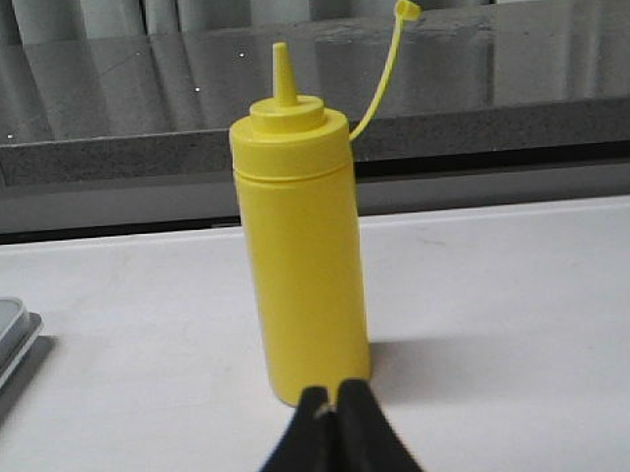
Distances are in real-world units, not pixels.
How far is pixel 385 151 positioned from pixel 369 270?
0.408ft

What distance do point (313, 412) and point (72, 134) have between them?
1.933ft

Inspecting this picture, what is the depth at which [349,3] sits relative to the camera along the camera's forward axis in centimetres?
120.0

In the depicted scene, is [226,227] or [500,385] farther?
[226,227]

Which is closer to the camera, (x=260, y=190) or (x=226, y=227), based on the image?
(x=260, y=190)

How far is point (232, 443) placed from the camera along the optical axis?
14.77 inches

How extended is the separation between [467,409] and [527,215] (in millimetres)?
274

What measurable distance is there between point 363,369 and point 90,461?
16.4 cm

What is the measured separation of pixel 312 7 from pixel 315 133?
0.893 metres

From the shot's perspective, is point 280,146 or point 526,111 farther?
point 526,111

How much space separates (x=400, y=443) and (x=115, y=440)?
13.23 inches

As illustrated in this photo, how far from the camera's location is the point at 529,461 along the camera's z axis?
1.112 ft

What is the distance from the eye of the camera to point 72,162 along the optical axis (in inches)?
24.16

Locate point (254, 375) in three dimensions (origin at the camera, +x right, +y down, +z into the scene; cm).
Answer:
(-3.9, 9.1, 42.9)

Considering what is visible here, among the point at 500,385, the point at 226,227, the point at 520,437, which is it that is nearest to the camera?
the point at 520,437

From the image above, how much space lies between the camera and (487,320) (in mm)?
459

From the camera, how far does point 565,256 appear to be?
1.736 feet

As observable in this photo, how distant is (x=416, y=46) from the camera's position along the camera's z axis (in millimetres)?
877

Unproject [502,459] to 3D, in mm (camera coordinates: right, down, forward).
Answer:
(98, 117, 342)

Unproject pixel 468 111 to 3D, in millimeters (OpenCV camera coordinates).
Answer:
(137, -110, 585)

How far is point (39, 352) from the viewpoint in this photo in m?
0.475

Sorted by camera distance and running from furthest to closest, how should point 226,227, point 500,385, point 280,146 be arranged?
point 226,227
point 500,385
point 280,146

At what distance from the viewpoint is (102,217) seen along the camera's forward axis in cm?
65.4
